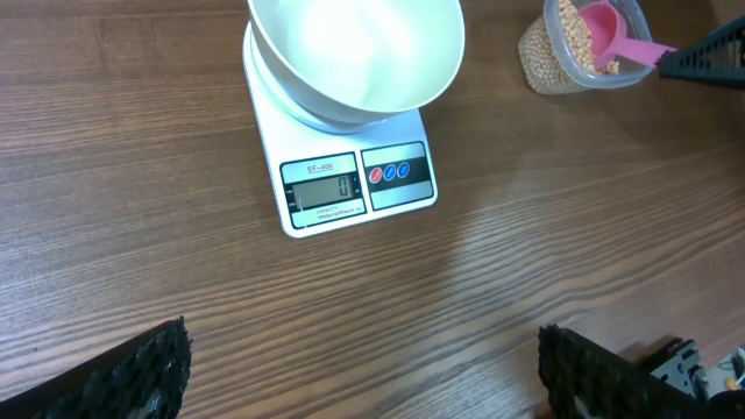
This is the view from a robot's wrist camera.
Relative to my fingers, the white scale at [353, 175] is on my left.
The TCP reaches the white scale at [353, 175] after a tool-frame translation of 17 mm to the left, 45 mm down and 237 mm forward.
